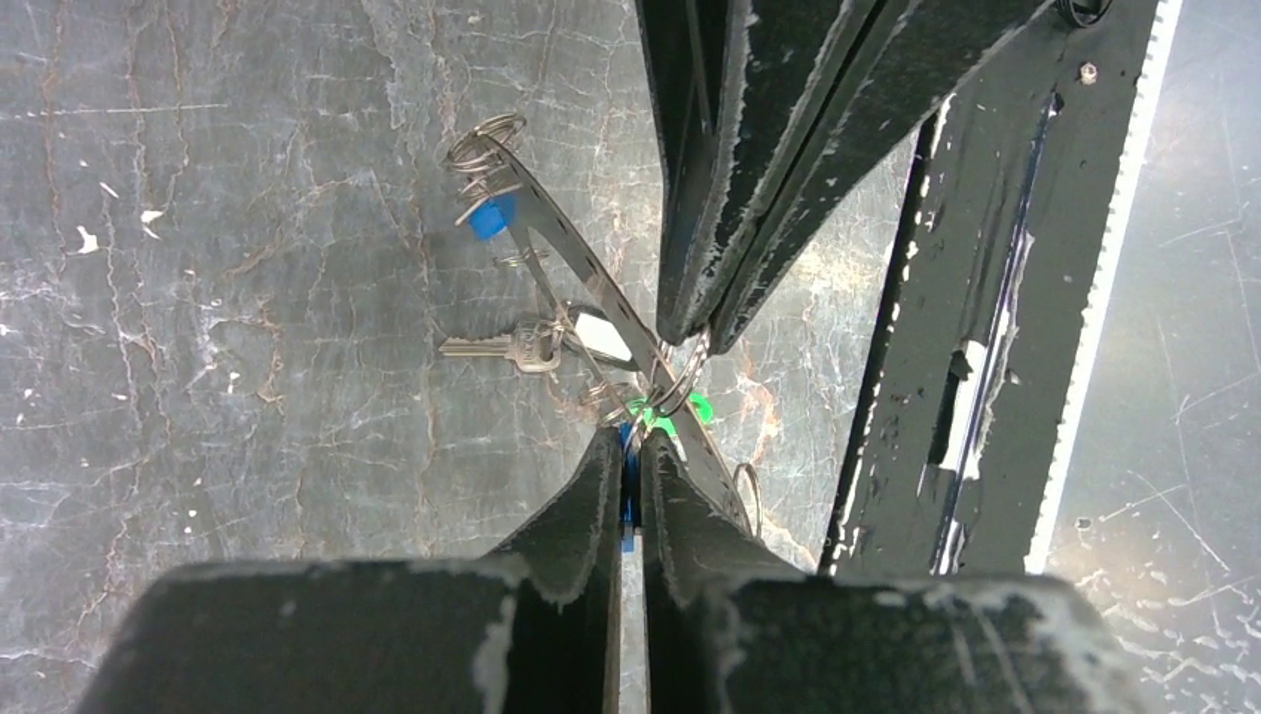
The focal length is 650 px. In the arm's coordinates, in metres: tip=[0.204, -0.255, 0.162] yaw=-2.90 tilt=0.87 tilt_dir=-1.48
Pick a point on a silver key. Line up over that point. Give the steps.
Silver key: at (527, 345)
Spot straight below the gripper: (580, 390)
Error right in the picture ≈ -0.025 m
Error up in the picture ≈ 0.022 m
Picture right, in the arm's axes = (cos(yaw), sin(yaw)) = (cos(-2.90), sin(-2.90)) = (-0.971, -0.239)
Picture up, in the arm's axes = (-sin(yaw), cos(yaw)) = (0.239, -0.971)
Move = error right × picture right + error up × picture up = -0.025 × (-0.971, -0.239) + 0.022 × (0.239, -0.971) = (0.030, -0.015) m
Target = tip + move = (0.204, -0.255) + (0.030, -0.015) = (0.234, -0.270) m
Length of the move = √(0.030² + (-0.015)²) = 0.034 m
Lined up before moving (within 0.02 m)? 0.034 ≥ 0.02, so no
